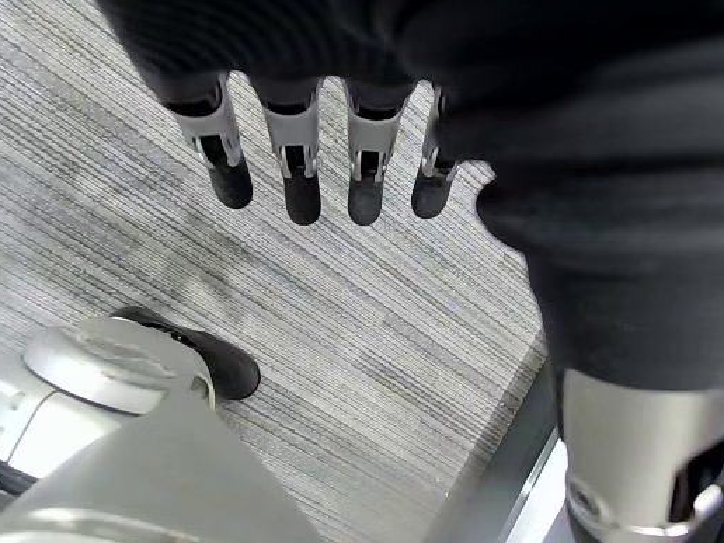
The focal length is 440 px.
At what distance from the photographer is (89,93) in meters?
0.475

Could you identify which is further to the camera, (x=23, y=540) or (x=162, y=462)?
(x=162, y=462)

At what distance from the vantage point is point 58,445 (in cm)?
17.8

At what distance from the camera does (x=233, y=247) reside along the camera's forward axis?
513 millimetres

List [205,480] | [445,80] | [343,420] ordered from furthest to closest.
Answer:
[343,420] > [205,480] > [445,80]

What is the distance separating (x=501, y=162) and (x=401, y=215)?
0.509m

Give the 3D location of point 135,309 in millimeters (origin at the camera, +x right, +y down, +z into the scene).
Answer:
(-254, 43, 483)

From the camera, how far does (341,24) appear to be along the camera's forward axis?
66mm

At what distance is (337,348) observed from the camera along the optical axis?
0.544 metres

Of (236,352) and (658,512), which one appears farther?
(236,352)

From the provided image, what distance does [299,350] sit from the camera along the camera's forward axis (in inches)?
20.96

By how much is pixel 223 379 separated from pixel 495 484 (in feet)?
1.184

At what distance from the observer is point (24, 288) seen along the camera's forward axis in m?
0.457

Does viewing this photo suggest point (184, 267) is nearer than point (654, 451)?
No

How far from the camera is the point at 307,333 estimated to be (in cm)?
53.5

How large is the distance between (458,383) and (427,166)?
47.6cm

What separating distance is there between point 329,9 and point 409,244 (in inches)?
19.86

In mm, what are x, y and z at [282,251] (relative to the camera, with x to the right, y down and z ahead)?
(-96, -23, 527)

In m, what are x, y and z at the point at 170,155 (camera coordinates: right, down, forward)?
(-0.214, -0.129, 0.496)

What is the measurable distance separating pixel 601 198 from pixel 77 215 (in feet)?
1.765

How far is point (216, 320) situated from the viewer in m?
0.507

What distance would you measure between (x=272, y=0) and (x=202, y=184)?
0.475m

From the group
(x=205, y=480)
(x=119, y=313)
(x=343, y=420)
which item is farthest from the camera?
(x=343, y=420)
